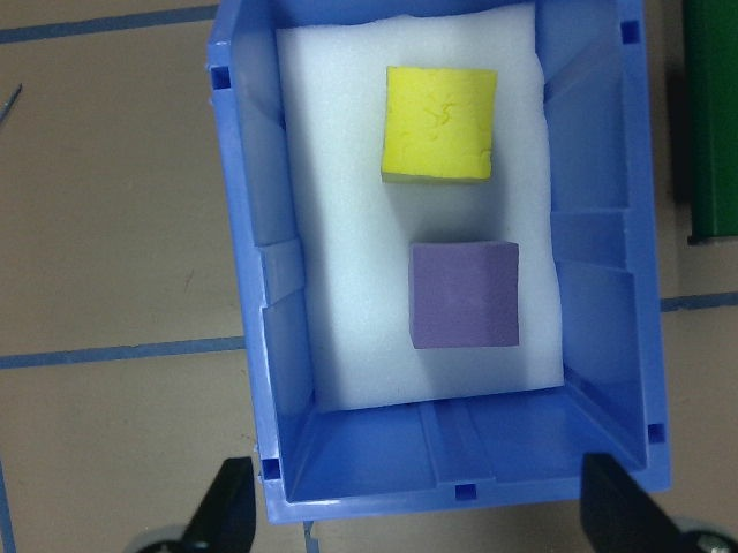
(1) How wide is the purple block where the fingers would close on it? Roughly is fine. Use a full sentence.
Solution: The physical width of the purple block comes out to 6 cm.
(2) What's the range from the camera to the blue bin? Roughly is fine. Use a full sentence.
Solution: In camera coordinates, the blue bin has a depth of 30 cm.
(3) Estimate the distance between the camera and the purple block. Roughly is fine. Use a full sentence.
Solution: The z-distance from the camera to the purple block is 30 cm.
